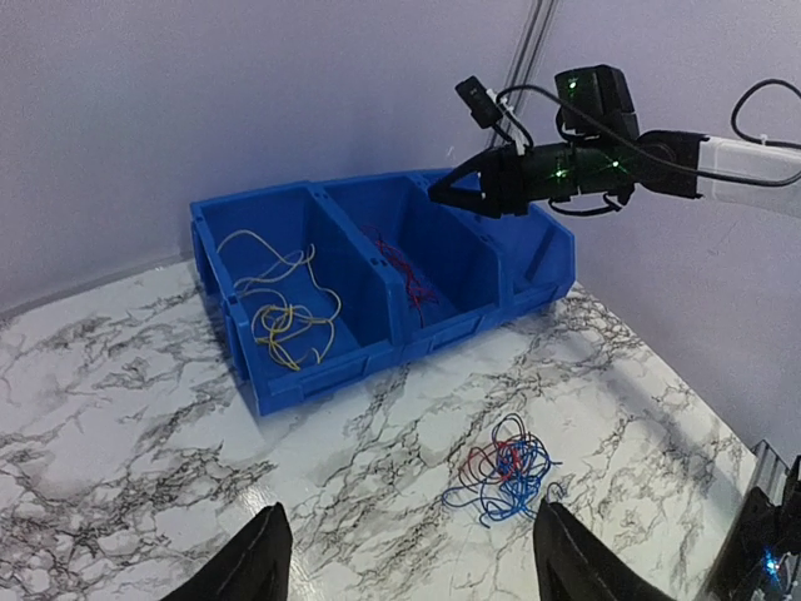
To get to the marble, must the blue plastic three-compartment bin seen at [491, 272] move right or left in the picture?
Left.

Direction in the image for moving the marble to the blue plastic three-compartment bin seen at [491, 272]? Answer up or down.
Up.

